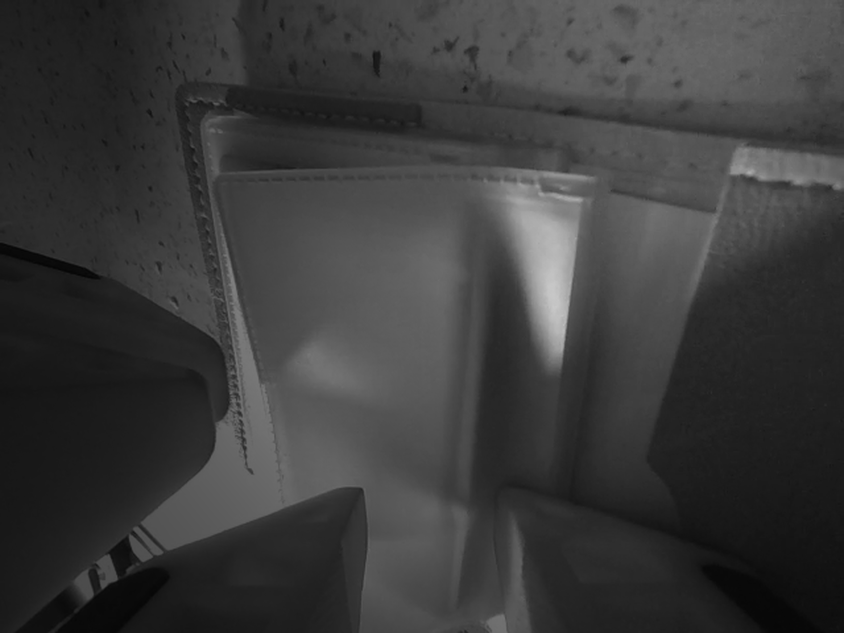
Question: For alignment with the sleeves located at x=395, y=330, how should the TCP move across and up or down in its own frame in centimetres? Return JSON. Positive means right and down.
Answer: {"right_cm": -0.6, "down_cm": -3.5}

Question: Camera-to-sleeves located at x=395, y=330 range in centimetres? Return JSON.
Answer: {"result_cm": 8.1}

